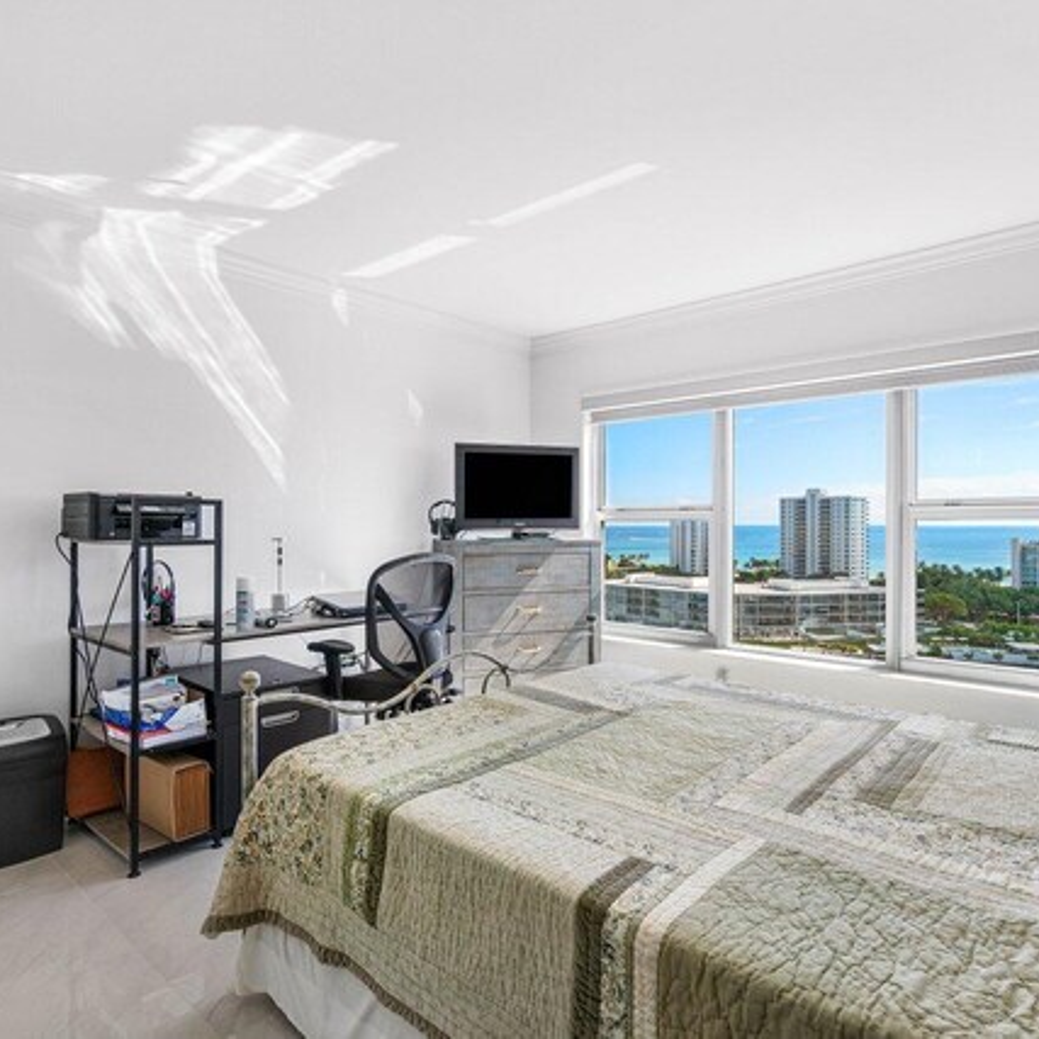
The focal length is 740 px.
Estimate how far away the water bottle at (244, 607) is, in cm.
325.8
